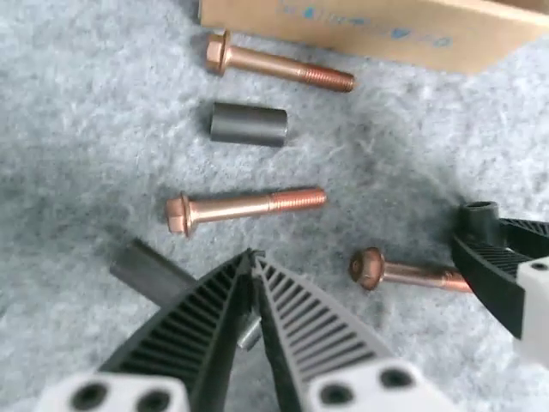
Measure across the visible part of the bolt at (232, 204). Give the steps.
Actual span ≈ 6.8 cm
Edge pixels: (167, 219), (311, 187)
Span in the image = √((311 − 167)² + (219 − 187)²) = 148 px
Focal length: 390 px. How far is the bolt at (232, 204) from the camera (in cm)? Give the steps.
Depth = focal length × actual span ÷ span in the image = 390 × 6.8 ÷ 148 = 17.9 cm
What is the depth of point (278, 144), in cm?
17.6
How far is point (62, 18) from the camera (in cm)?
17.2
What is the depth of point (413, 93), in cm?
19.8
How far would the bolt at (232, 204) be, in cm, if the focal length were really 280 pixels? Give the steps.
Depth = focal length × actual span ÷ span in the image = 280 × 6.8 ÷ 148 = 12.9 cm
